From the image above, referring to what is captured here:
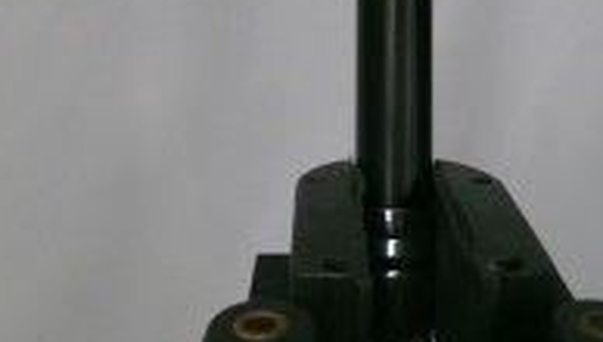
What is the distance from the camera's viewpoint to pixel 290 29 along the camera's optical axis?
20.5 centimetres

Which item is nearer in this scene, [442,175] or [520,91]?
[442,175]

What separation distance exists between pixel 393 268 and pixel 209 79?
0.126 meters

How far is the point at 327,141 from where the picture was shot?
19.4 centimetres

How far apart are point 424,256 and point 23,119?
0.494 feet

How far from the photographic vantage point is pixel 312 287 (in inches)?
2.78

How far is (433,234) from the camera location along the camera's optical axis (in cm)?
8.8

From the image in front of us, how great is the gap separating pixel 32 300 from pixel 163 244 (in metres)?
0.038

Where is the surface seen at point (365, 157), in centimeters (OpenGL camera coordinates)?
(0.9, 0.2, -9.1)

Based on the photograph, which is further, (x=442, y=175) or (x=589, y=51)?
(x=589, y=51)

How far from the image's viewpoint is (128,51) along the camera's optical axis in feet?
0.672

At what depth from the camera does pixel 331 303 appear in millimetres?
71

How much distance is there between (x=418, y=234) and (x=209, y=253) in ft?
0.349

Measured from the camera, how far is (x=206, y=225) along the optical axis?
18.8 centimetres

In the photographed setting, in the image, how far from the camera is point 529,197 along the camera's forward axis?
0.187m

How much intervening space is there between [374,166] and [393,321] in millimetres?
21

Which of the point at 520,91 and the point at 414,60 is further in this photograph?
the point at 520,91

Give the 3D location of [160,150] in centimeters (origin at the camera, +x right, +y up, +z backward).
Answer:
(-4.0, 0.6, -19.5)

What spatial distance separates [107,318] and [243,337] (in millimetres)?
126

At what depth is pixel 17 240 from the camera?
189mm

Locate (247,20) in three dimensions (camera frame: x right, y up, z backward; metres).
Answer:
(-0.016, 0.046, -0.206)
